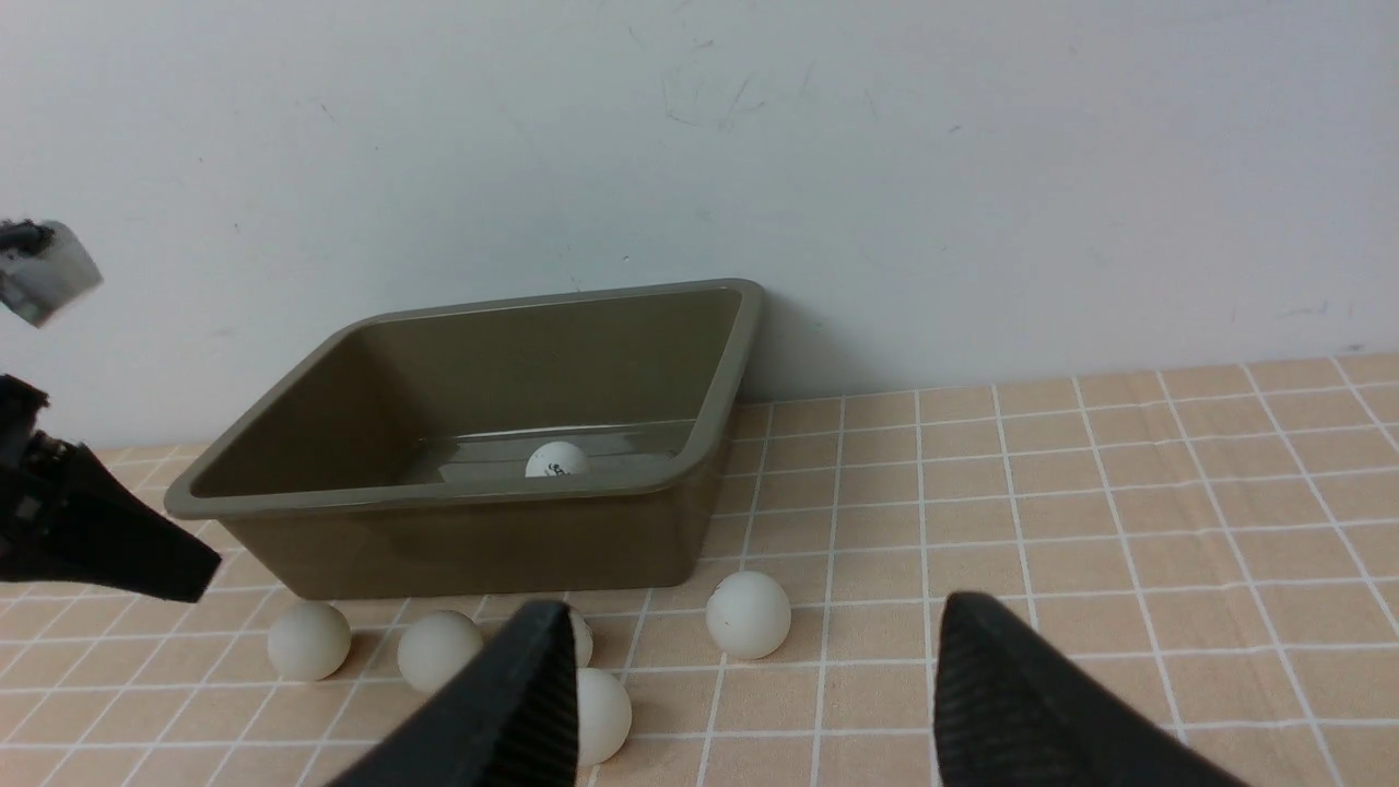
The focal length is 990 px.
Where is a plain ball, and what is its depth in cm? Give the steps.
Position in the image: (308, 635)
Opposite edges: (308, 601), (308, 681)
Size in pixels = 681 − 601 = 80 px
Physical size ≈ 4.0 cm
Distance from the camera = focal length × physical size / size in pixels = 990 × 4.0 / 80 = 49.5 cm
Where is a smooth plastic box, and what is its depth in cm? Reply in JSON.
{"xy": [493, 397], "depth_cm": 69.1}
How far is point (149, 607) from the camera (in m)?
0.603
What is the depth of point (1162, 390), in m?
0.595
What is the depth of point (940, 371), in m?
0.649
